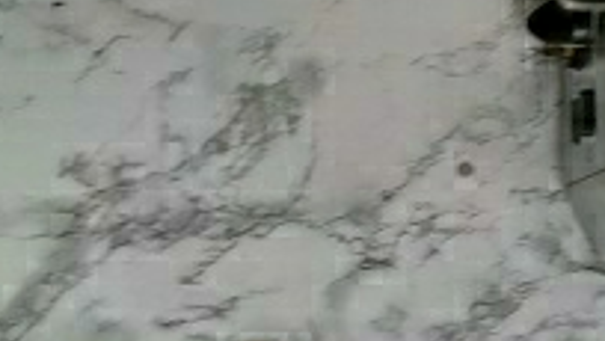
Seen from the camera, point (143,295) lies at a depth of 360 mm.
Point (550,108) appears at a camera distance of 358 mm.
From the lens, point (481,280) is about 352 mm away.
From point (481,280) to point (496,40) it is 97 mm.
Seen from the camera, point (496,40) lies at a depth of 363 mm.
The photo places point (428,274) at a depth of 354 mm.
